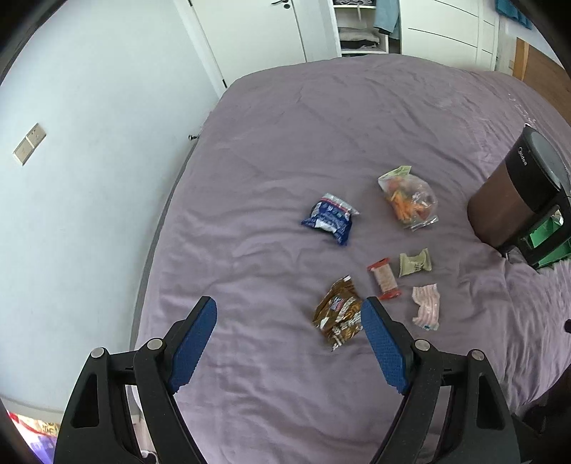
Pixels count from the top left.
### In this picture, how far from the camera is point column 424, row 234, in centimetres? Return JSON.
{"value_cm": 32.7}

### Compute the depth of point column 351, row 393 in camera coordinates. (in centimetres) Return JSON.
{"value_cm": 23.6}

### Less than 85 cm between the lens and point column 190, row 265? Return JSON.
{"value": true}

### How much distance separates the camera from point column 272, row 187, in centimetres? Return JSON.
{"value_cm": 44.0}

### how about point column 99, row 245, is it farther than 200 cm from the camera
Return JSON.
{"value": false}

